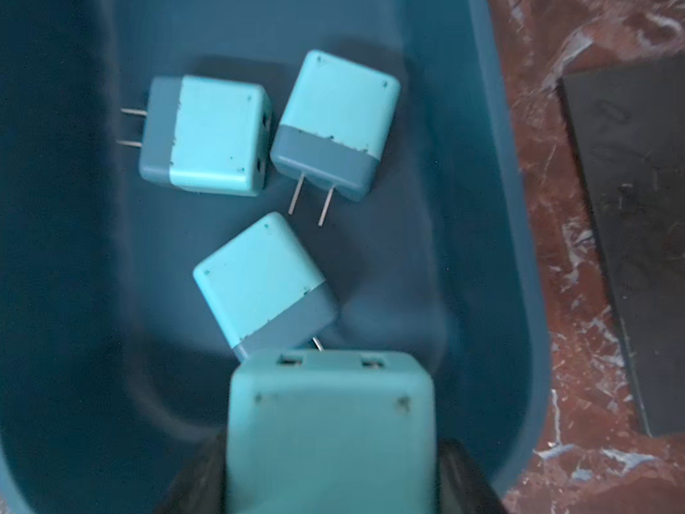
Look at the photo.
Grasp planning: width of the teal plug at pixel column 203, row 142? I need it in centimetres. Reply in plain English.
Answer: To fit around the teal plug at pixel column 203, row 142, the fingers should spread 4.9 centimetres.
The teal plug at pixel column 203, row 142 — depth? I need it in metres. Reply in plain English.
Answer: The distance between the lens and the teal plug at pixel column 203, row 142 is 0.171 metres.
